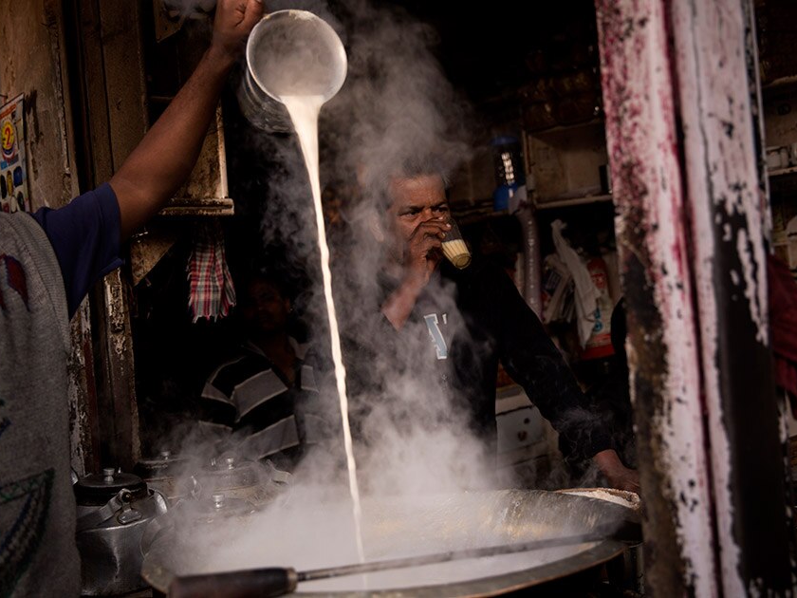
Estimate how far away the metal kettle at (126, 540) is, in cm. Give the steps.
Opposite edges: (115, 468), (115, 597)
True span: about 31.1 cm
Apparent span = 597 - 468 = 129 px
Focal length: about 730 px
Distance from the camera = focal length * true span / apparent span = 730 * 31.1 / 129 = 176.0 cm
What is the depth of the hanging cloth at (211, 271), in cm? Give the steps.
Opposite edges: (203, 222), (213, 320)
True span: about 38.8 cm
Apparent span = sqrt((213 - 203)^2 + (320 - 222)^2) = 99 px
Distance from the camera = focal length * true span / apparent span = 730 * 38.8 / 99 = 286.1 cm
